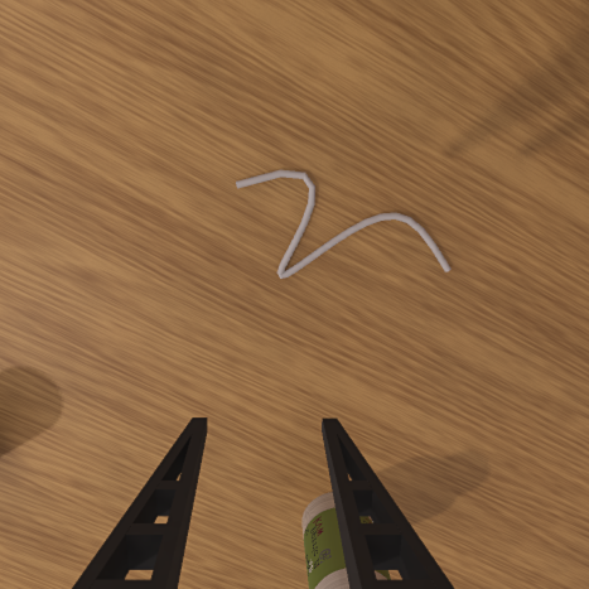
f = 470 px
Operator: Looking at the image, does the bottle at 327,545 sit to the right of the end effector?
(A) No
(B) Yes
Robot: (B)
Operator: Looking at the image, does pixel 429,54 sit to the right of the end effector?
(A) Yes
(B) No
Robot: (A)
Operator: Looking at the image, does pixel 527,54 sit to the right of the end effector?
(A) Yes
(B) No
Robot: (A)
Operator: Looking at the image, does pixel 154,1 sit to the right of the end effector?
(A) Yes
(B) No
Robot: (B)
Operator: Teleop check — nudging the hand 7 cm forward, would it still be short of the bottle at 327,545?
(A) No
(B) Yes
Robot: (B)
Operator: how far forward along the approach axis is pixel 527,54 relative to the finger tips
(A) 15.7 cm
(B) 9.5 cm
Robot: (A)
